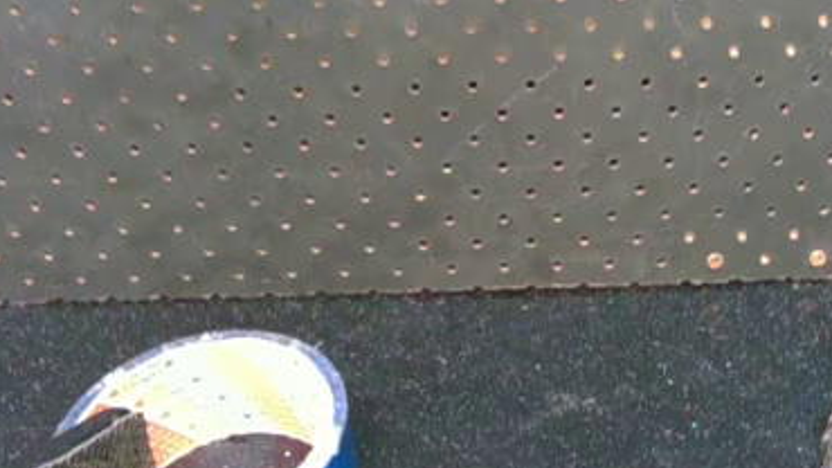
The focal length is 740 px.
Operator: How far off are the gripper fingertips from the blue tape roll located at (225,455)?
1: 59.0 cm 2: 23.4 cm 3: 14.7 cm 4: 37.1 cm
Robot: 2
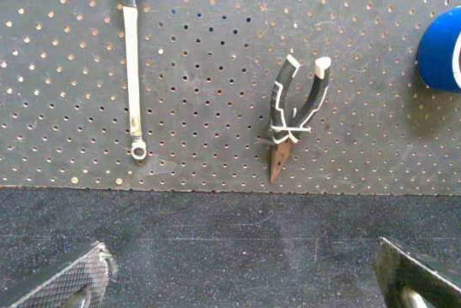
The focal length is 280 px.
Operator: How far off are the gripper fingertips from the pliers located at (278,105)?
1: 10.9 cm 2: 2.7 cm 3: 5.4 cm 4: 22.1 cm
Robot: 4
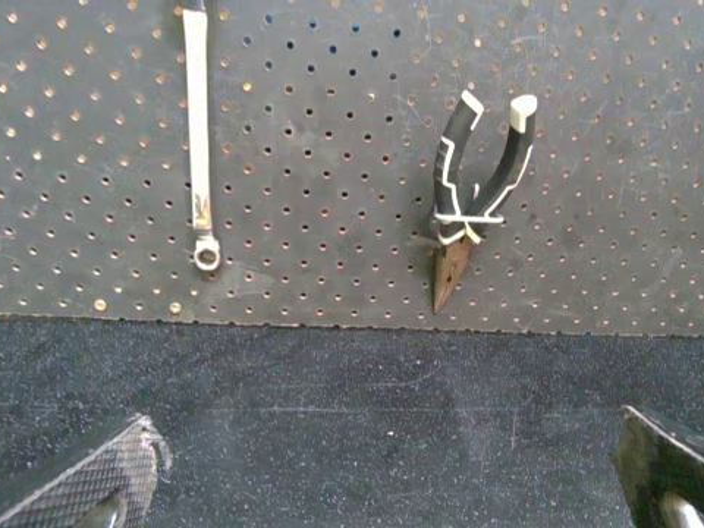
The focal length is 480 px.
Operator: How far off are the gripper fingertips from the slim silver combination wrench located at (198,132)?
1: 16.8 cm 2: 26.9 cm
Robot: 2
